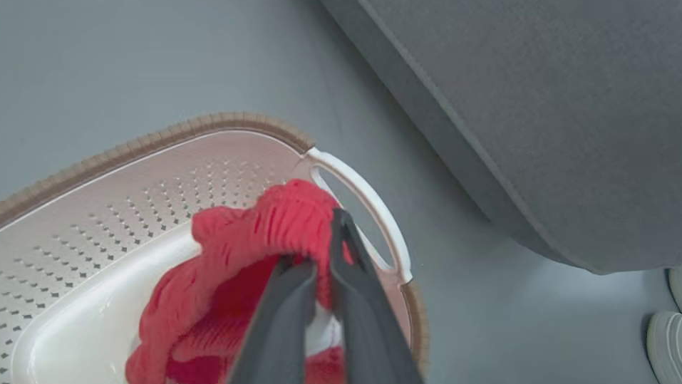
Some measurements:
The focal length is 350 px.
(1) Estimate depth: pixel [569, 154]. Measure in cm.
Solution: 27.0
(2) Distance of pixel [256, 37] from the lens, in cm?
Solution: 44.2
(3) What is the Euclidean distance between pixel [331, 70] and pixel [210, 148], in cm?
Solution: 26.2
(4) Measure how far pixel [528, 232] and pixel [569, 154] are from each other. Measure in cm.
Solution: 10.2
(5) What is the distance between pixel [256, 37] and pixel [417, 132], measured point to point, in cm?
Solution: 24.5
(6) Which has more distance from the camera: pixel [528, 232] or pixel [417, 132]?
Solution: pixel [417, 132]
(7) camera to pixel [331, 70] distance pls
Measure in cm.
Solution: 46.4
